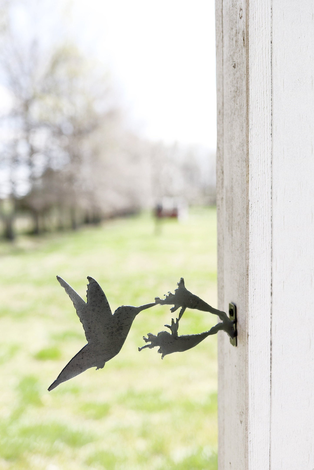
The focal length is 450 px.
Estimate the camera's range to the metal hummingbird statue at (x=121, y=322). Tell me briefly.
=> Somewhere near 536 millimetres.
